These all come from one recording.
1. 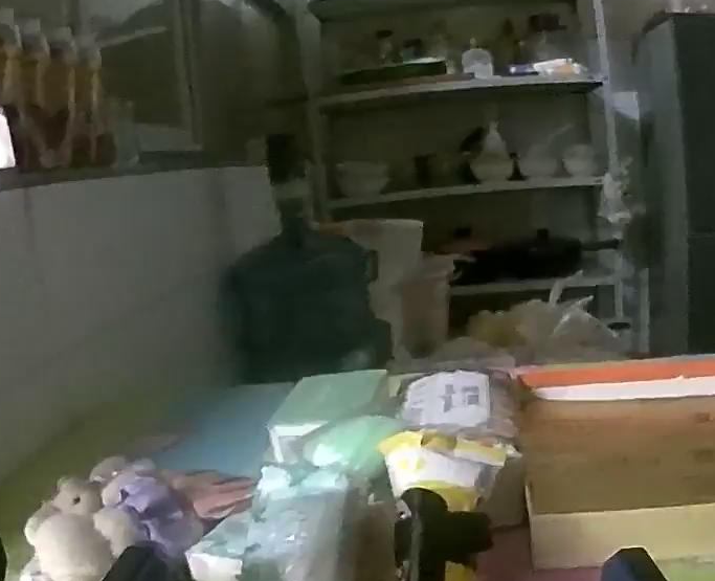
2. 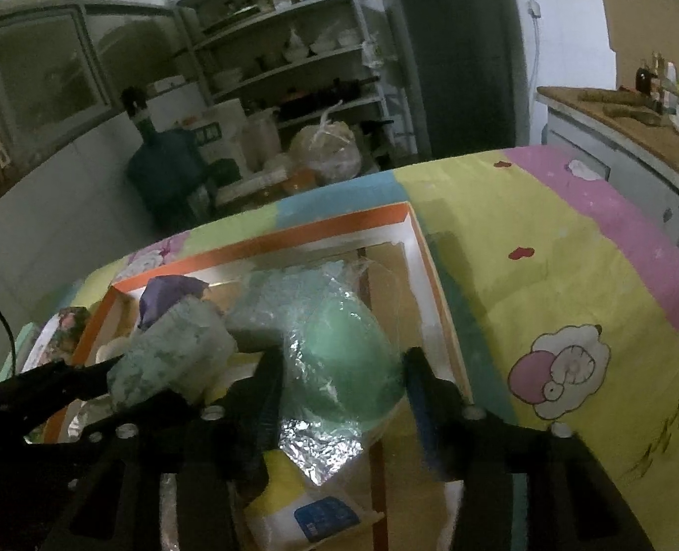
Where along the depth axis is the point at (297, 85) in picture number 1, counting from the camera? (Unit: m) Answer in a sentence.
Measured from the camera, the point at (297, 85) in picture number 1 is 2.26 metres away.
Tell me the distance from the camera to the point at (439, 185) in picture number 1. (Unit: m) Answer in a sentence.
Looking through the camera, the point at (439, 185) in picture number 1 is about 2.22 metres away.
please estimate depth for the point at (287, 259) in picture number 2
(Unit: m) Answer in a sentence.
The point at (287, 259) in picture number 2 sits 0.22 metres from the camera.
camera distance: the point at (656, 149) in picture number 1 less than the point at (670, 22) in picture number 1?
no
